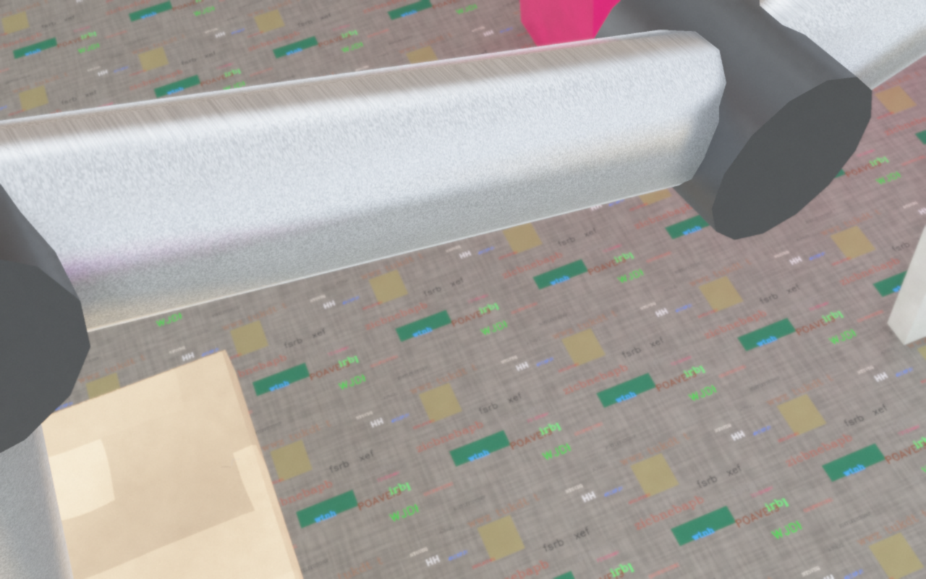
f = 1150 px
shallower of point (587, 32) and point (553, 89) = point (553, 89)
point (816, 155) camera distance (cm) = 31
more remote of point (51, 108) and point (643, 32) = point (51, 108)
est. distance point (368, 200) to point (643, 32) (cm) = 11
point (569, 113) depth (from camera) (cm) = 26
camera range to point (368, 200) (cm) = 23
